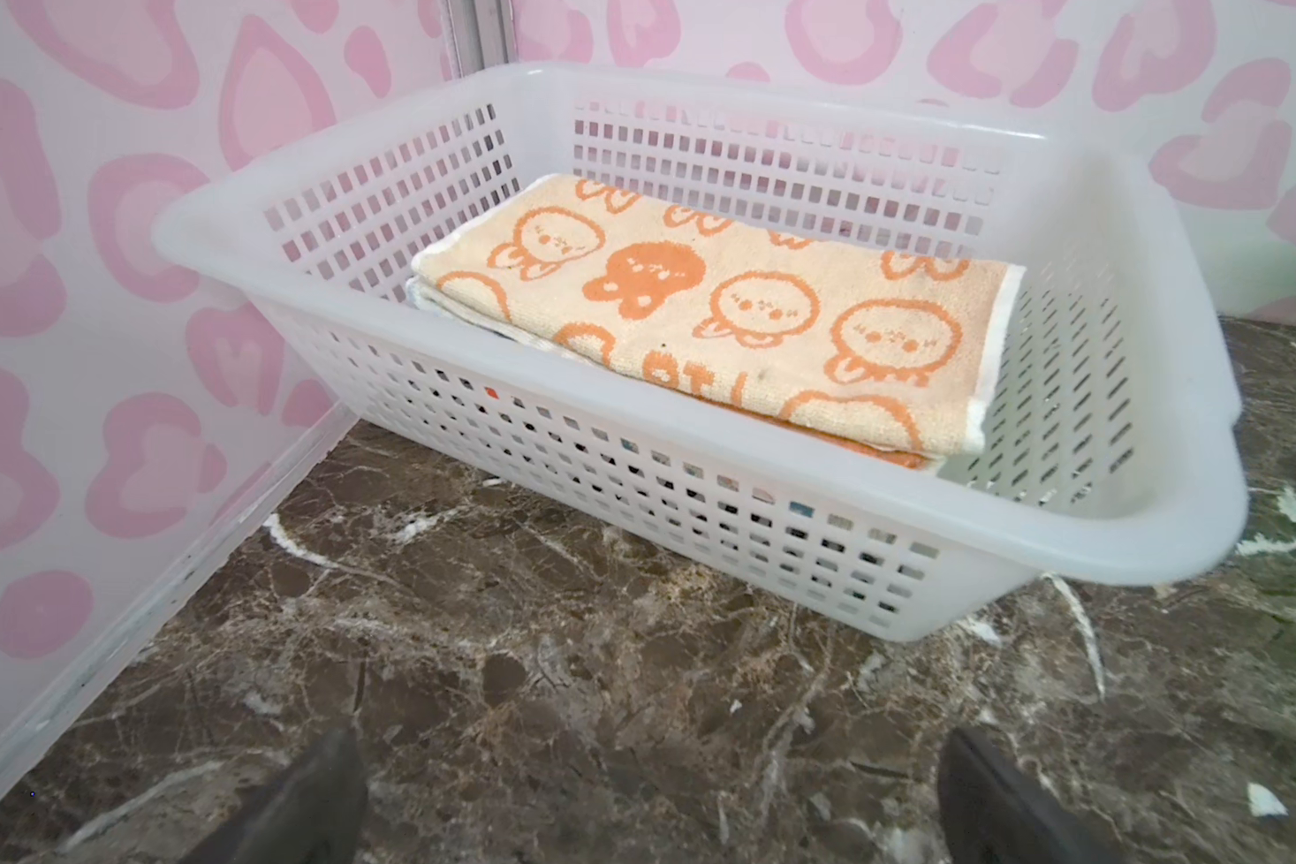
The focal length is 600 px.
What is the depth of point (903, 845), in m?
0.172
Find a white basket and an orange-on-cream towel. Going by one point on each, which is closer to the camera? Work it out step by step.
White basket: pixel (1100, 491), depth ≈ 15.2 cm
Orange-on-cream towel: pixel (846, 340), depth ≈ 25.4 cm
Compare the depths: 15.2 < 25.4
Answer: white basket
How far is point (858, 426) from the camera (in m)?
0.204
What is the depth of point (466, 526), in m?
0.256
